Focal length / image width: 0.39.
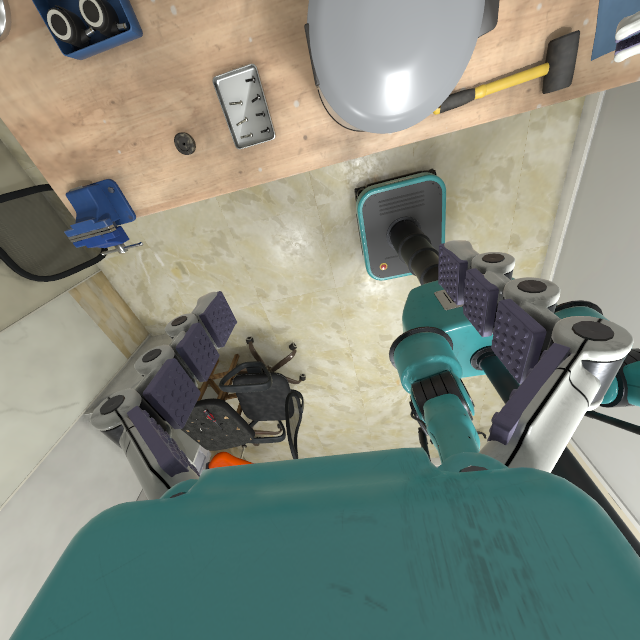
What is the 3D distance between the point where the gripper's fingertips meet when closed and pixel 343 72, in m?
0.43

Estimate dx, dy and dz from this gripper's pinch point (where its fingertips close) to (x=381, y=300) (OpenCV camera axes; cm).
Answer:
(47.1, -13.2, 194.0)

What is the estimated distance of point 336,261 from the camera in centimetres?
191.1

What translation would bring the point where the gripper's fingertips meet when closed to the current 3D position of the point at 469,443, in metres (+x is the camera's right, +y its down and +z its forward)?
(0.226, 0.209, 0.268)

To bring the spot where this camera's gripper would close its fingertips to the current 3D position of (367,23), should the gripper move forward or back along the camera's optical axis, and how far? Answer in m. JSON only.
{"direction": "forward", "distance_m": 0.218}

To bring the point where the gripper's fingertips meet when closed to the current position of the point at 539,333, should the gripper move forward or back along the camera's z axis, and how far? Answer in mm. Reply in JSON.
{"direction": "back", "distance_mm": 74}

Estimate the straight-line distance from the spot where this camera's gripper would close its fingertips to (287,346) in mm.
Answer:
2264

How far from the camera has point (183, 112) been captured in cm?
73.7

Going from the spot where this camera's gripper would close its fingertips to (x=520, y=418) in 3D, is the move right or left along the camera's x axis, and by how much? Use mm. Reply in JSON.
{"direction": "right", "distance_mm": 38}

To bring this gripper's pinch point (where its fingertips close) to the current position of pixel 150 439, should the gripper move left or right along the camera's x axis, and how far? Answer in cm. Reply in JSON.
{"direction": "left", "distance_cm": 5.2}

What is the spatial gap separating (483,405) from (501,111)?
279.5 centimetres

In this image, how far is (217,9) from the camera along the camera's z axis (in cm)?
62.5

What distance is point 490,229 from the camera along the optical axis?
69.33 inches

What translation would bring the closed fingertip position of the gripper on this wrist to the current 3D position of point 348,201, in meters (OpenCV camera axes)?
(0.173, -0.719, 1.532)

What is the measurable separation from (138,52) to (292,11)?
392 millimetres

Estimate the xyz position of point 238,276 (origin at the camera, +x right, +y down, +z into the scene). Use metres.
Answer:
(-0.602, -0.321, 1.994)

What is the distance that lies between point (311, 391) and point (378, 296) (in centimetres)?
123.3

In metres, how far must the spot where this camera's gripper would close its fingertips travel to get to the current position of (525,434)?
0.11

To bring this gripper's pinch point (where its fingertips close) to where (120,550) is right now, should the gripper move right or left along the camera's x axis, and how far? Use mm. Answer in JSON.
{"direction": "left", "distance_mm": 34}

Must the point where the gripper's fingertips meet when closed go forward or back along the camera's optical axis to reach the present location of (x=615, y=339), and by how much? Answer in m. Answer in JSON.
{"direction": "back", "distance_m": 0.083}
